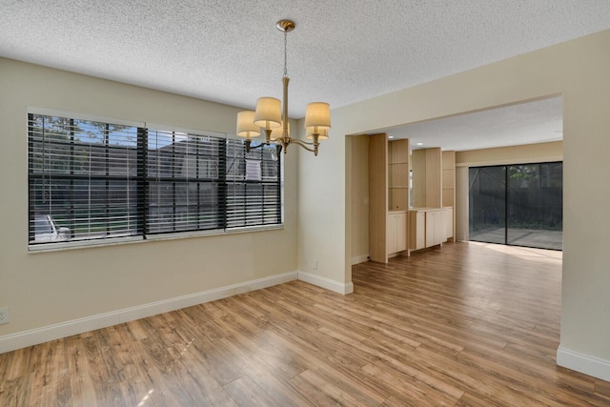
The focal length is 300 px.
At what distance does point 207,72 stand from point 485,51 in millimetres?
2478

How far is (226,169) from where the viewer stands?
3936 mm

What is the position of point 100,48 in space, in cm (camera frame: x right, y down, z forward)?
(-165, -126, 241)

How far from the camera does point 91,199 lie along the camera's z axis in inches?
117

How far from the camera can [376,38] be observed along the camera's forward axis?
2.25m

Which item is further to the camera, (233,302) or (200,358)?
(233,302)

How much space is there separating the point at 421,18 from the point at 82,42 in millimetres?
2534

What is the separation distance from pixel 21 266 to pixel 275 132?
2565 mm

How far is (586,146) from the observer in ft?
7.27

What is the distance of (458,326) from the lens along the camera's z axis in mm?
3023

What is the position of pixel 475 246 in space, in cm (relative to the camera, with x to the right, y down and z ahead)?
(426, 107, 746)

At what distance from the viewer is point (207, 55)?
8.37ft

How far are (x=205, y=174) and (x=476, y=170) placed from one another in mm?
7375

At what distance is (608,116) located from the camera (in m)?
2.12

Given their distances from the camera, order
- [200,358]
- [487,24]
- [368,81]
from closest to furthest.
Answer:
[487,24]
[200,358]
[368,81]

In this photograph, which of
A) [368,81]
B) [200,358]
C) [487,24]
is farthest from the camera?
[368,81]

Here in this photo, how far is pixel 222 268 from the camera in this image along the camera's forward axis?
390cm

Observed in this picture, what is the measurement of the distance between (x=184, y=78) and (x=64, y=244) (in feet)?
6.51

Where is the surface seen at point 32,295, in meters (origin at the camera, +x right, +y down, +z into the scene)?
(-2.46, 0.83, 2.70)

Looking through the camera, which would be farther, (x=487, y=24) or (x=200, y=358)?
(x=200, y=358)

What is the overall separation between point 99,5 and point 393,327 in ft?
11.5

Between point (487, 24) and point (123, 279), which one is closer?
point (487, 24)

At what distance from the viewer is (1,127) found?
8.37 ft
